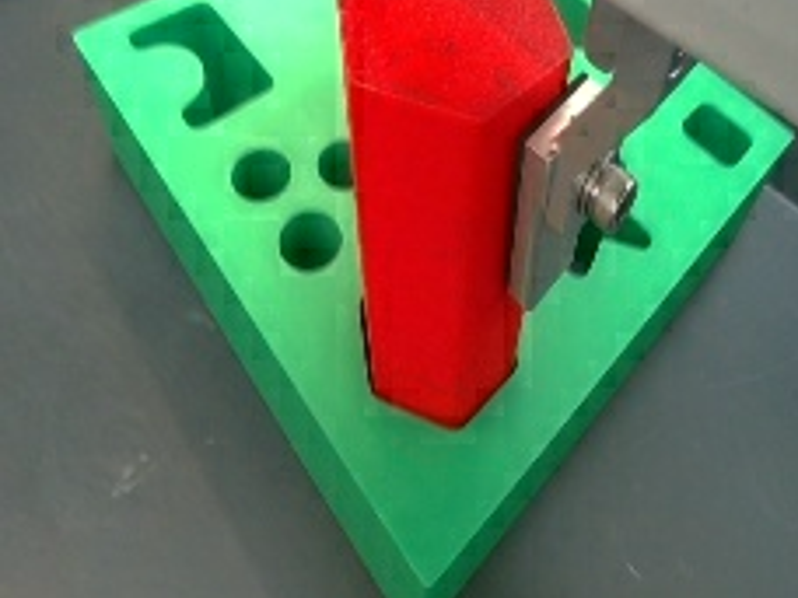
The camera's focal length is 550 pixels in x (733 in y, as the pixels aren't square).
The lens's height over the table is 0.198 m.
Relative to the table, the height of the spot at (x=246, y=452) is 0.000 m.
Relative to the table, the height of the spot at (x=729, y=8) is 0.166 m.
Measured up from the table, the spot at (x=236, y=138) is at 0.049 m.
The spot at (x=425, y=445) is 0.050 m above the table.
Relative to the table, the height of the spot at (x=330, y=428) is 0.050 m.
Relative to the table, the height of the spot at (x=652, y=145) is 0.050 m.
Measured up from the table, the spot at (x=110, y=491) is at 0.000 m.
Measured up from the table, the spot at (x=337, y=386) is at 0.050 m.
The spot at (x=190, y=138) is 0.049 m above the table.
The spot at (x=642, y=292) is 0.050 m above the table.
